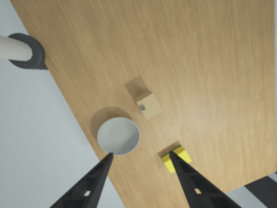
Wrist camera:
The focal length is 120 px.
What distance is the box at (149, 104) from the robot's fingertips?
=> ~9 in
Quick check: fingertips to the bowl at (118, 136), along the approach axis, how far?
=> ~11 in
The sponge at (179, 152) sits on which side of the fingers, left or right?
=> Right
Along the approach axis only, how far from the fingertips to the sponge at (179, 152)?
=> ~12 in
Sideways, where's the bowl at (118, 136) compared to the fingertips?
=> 3 in to the left
